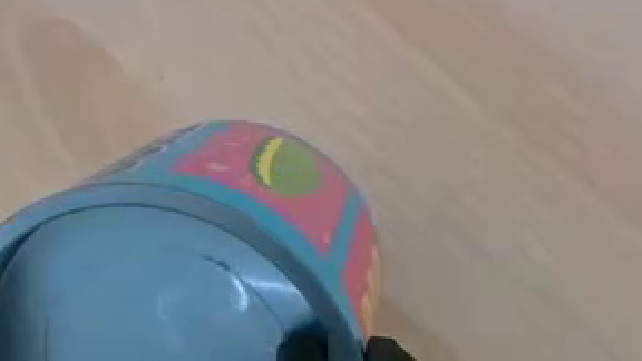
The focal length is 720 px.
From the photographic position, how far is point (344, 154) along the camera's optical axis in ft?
0.701

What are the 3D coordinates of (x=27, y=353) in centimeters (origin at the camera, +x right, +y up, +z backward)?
(-4.8, -2.8, -11.2)

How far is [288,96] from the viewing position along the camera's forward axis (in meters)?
0.220

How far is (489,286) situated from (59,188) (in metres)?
0.136

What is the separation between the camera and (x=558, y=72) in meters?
0.208

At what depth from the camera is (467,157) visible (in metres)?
0.207

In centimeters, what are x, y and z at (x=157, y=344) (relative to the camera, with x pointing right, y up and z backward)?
(-2.6, -2.6, -11.2)

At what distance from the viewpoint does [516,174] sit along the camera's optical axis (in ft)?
0.669

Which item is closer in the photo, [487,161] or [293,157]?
[293,157]

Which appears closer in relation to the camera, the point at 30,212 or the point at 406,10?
the point at 30,212

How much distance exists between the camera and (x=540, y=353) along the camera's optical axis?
0.192 metres

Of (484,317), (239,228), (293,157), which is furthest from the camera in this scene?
(484,317)

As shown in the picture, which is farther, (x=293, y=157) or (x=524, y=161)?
(x=524, y=161)

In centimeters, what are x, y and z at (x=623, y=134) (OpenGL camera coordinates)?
(8.1, 1.2, -20.1)

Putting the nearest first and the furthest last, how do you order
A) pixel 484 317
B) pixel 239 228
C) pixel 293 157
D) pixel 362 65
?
pixel 239 228
pixel 293 157
pixel 484 317
pixel 362 65

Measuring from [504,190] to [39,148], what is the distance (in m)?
0.146

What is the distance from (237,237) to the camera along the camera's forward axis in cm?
9.8

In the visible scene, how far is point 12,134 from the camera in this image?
23.5cm

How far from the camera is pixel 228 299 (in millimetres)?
109

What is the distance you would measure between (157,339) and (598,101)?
0.145 m

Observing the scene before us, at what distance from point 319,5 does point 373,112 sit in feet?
0.125

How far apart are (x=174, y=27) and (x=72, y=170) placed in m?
0.056

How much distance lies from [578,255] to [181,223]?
0.417ft
